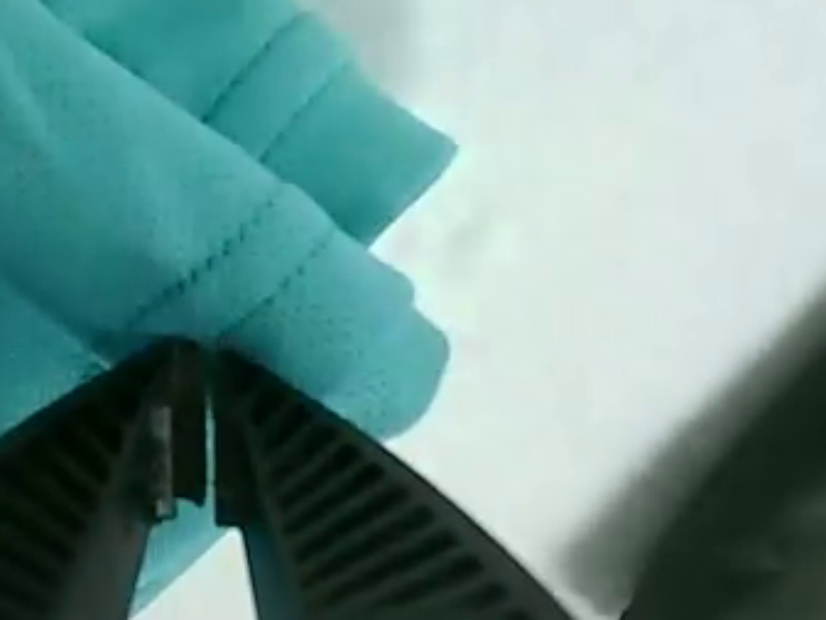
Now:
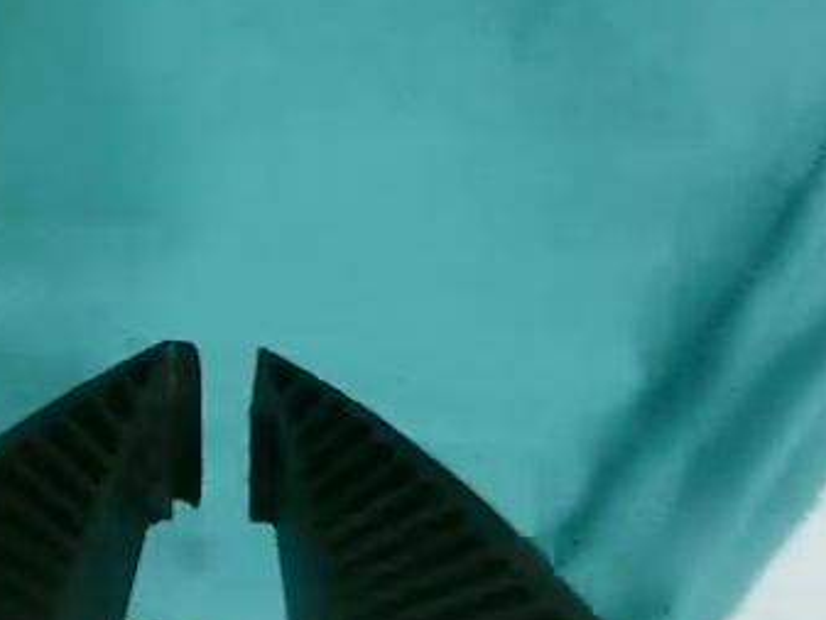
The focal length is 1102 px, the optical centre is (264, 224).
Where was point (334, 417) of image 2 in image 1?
on the gripper
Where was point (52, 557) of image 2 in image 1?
on the gripper
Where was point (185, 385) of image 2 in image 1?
on the gripper
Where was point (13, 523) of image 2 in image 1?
on the gripper
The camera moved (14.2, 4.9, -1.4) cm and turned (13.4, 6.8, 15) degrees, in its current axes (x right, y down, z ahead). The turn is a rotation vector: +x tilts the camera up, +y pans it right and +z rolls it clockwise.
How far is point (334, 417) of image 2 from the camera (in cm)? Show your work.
In image 1: it moves with the camera, so can't triangulate
Estimated depth ~ 11.7 cm
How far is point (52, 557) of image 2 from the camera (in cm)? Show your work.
In image 1: it moves with the camera, so can't triangulate
Estimated depth ~ 9.5 cm
